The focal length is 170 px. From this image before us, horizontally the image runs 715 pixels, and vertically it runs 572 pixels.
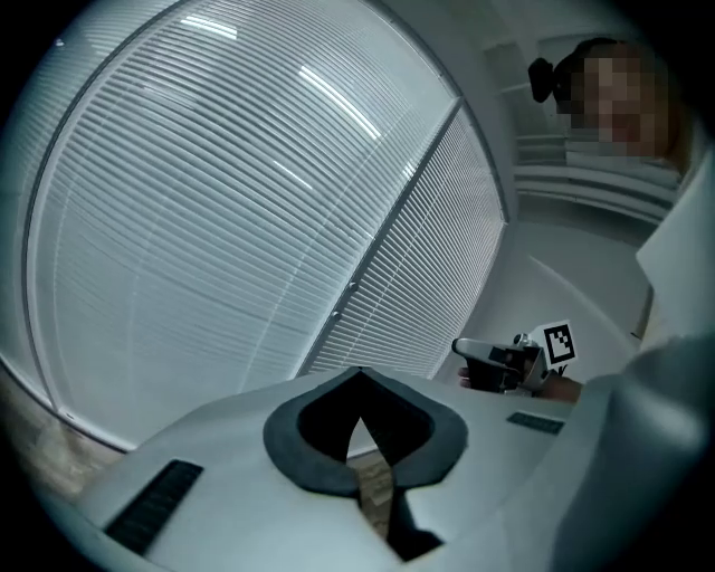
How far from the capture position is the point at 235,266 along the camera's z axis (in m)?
0.375

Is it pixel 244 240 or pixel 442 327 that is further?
pixel 442 327

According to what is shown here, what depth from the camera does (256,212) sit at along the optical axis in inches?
14.47

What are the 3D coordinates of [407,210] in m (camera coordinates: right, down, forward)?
(0.187, -0.286, 0.594)

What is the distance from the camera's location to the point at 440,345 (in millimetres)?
1072

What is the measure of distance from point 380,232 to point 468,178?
72.0cm

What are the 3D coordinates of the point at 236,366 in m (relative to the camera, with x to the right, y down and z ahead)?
(-0.379, 0.253, 0.430)

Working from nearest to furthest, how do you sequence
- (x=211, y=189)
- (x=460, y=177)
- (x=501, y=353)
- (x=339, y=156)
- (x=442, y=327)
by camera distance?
(x=501, y=353)
(x=211, y=189)
(x=339, y=156)
(x=460, y=177)
(x=442, y=327)

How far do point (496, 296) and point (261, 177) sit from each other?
162.0 centimetres

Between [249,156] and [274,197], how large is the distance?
4.84 inches

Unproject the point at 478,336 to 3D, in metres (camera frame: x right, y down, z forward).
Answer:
(0.981, 0.414, 1.169)

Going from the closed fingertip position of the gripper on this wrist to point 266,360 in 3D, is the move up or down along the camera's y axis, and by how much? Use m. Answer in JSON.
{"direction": "down", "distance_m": 0.187}

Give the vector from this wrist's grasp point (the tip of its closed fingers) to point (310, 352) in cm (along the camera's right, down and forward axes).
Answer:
(-17.0, 17.2, 42.7)

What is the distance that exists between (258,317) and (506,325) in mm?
1574

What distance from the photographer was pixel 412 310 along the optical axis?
30.79 inches

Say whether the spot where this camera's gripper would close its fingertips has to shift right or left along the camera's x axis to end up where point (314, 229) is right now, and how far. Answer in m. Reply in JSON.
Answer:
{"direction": "left", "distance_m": 0.131}

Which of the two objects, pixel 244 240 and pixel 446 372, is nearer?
pixel 244 240

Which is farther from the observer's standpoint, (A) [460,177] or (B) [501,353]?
(A) [460,177]

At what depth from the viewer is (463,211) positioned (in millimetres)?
788

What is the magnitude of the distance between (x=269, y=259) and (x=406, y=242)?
0.488m

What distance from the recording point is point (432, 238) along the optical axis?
0.716 m

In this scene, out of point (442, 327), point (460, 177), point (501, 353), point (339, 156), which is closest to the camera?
point (501, 353)

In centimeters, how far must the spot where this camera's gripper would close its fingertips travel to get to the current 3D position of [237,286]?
43.2

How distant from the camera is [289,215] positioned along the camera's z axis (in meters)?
0.412

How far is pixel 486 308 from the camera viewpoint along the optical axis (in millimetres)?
1178

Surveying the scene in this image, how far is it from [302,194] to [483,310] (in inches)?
58.43

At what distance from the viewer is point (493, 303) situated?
3.772ft
